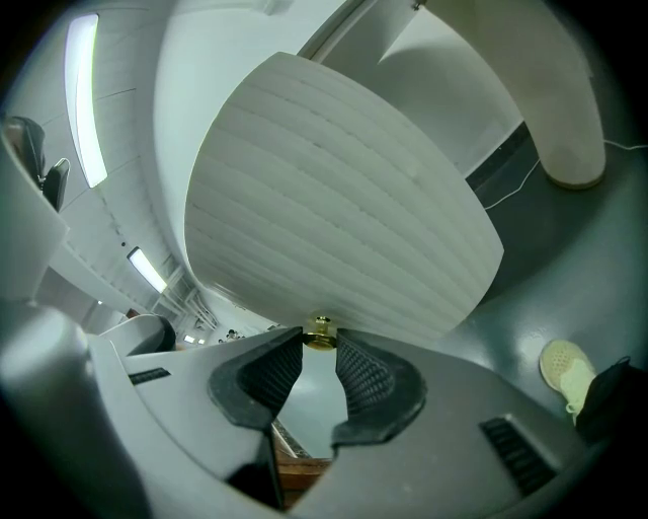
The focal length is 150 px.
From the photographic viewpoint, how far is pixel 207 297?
326.9 centimetres

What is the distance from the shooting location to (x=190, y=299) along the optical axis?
3022 millimetres
